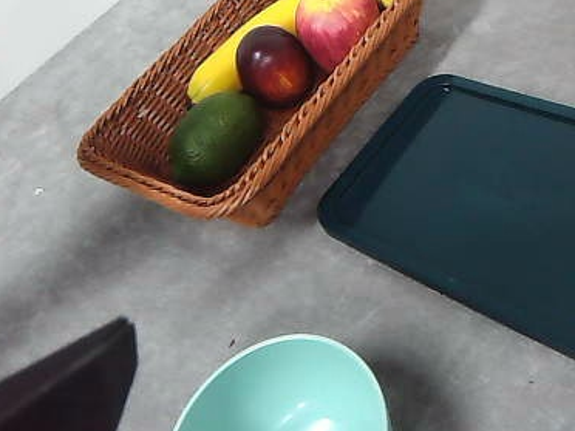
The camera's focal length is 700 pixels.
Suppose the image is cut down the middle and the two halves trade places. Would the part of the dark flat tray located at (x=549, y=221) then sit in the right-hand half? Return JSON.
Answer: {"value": "no"}
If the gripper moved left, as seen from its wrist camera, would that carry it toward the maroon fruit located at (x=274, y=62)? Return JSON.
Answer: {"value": "yes"}
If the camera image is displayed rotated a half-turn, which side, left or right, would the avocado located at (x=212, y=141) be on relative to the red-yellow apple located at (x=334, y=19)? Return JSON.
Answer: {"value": "right"}
